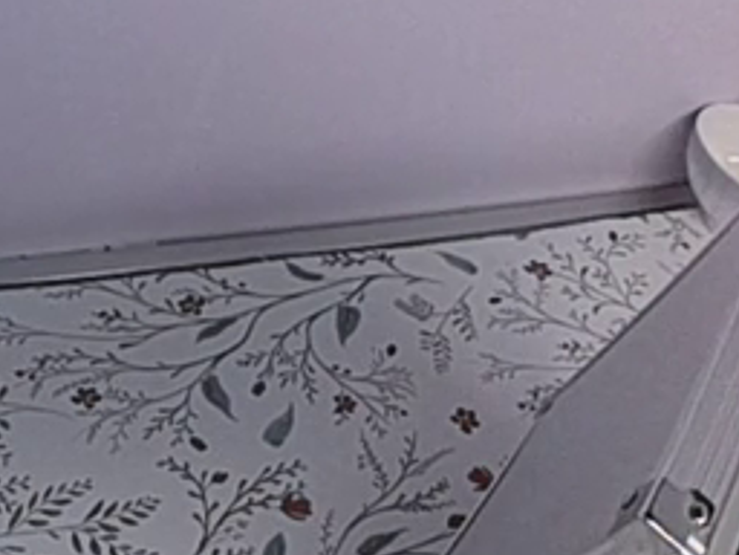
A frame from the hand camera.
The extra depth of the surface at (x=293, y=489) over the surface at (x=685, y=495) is 10.0 in.
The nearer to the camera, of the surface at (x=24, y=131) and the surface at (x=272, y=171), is the surface at (x=24, y=131).
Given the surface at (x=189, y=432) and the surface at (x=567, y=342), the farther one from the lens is the surface at (x=567, y=342).
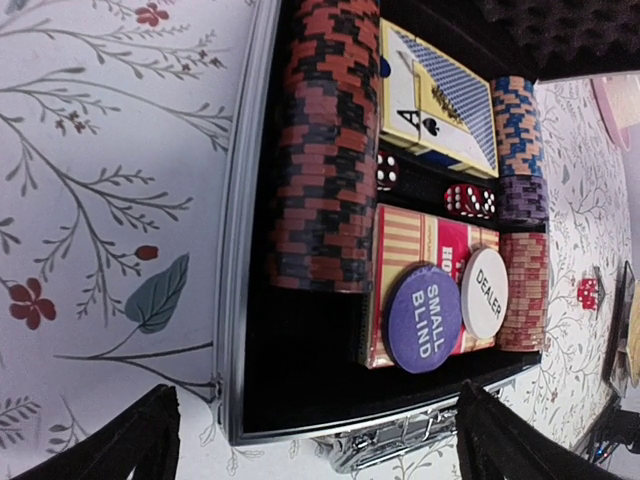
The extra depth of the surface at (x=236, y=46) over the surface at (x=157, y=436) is 2.2 in.
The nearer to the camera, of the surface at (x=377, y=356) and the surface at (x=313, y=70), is the surface at (x=313, y=70).
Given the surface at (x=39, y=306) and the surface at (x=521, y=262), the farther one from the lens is the surface at (x=521, y=262).
